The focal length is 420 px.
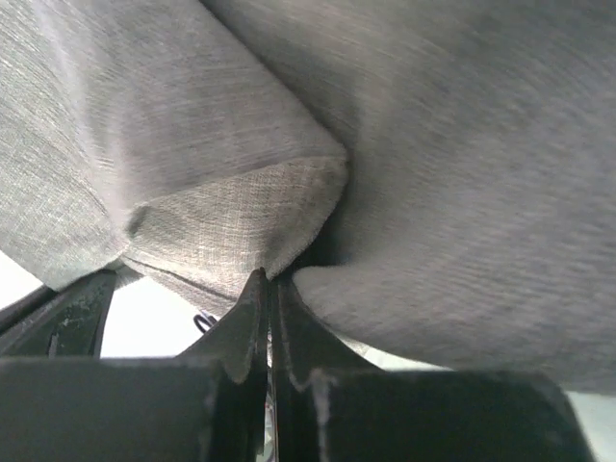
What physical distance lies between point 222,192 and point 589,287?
3.34 inches

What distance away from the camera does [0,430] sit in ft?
0.092

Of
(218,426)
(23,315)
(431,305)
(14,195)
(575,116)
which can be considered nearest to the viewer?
(218,426)

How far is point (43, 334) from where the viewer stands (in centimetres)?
18.6

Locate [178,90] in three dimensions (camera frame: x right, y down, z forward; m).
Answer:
(-0.037, -0.040, 0.116)

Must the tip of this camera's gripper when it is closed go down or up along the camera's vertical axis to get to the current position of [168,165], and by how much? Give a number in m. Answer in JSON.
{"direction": "up", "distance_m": 0.036}

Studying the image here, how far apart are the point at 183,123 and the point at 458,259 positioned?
3.16 inches

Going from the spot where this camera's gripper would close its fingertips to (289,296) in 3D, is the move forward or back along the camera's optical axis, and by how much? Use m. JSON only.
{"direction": "back", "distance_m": 0.034}

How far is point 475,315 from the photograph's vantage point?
9.1cm

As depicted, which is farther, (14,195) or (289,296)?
(14,195)

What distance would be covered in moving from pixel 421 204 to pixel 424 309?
0.025m

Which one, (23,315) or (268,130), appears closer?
(268,130)

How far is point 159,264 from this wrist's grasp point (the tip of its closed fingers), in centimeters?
4.3

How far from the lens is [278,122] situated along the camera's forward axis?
0.367ft

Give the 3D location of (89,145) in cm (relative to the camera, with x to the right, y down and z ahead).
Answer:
(-7.1, -2.8, 13.0)

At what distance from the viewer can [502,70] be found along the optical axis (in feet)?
0.240

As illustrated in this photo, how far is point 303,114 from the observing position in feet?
0.374

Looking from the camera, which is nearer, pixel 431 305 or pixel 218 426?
pixel 218 426

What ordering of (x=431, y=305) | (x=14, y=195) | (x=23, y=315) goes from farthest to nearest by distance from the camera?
1. (x=23, y=315)
2. (x=14, y=195)
3. (x=431, y=305)

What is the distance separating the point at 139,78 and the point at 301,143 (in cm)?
5.3

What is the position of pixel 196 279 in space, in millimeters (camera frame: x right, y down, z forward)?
(-43, 19, 156)

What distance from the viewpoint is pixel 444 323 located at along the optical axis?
0.317 feet

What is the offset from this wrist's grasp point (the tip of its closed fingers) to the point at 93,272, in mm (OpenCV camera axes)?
(-92, 4, 48)

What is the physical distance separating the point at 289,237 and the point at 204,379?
10.1 centimetres

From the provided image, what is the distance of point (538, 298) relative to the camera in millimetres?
80

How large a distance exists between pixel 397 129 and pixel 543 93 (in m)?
0.032

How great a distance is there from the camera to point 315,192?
0.387 feet
